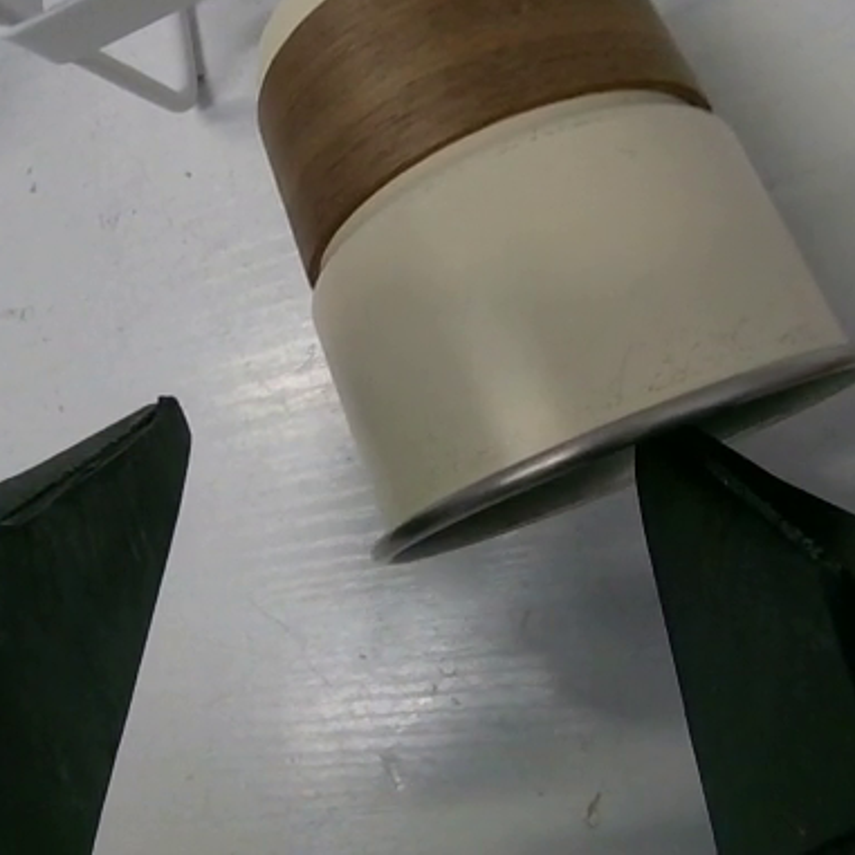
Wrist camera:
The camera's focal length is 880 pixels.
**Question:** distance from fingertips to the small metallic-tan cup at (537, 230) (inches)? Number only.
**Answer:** 2.1

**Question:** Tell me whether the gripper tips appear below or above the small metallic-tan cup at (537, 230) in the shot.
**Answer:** below

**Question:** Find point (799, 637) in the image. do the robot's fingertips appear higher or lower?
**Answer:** higher

